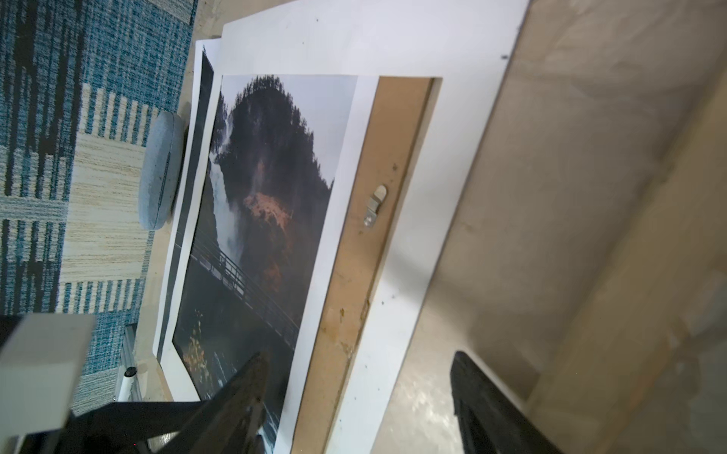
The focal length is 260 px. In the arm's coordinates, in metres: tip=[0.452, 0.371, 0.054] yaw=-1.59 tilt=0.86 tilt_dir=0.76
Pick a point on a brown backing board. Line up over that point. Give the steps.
Brown backing board: at (402, 93)
Going straight down, the gripper lands at: (404, 342)
Error right in the picture ≈ 0.004 m
Error up in the picture ≈ 0.116 m
Picture right, in the arm's axes = (cos(yaw), sin(yaw)) = (cos(-1.59), sin(-1.59)) = (-0.019, -1.000)
Picture up, in the arm's axes = (-sin(yaw), cos(yaw)) = (1.000, -0.019)
Move = error right × picture right + error up × picture up = 0.004 × (-0.019, -1.000) + 0.116 × (1.000, -0.019) = (0.116, -0.006) m
New position = tip + move = (0.452, 0.371) + (0.116, -0.006) = (0.568, 0.365) m
Length of the move = √(0.116² + (-0.006)²) = 0.116 m
Already lined up (within 0.02 m)? 0.116 ≥ 0.02, so no
